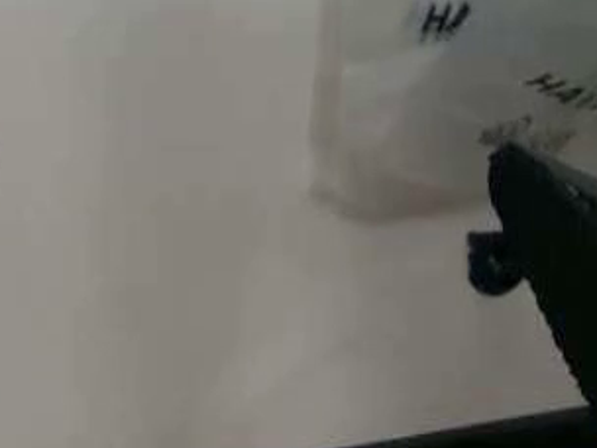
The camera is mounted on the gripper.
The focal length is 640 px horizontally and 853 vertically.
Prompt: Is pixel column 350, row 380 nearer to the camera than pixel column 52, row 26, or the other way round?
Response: pixel column 52, row 26

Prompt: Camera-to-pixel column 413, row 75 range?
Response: around 47.7 cm

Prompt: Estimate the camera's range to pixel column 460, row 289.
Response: around 57.5 cm

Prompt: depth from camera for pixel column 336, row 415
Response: around 59.2 cm

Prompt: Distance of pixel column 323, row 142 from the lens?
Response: around 49.4 cm

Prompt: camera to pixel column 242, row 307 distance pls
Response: around 53.1 cm

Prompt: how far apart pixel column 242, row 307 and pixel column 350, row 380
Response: around 11.4 cm

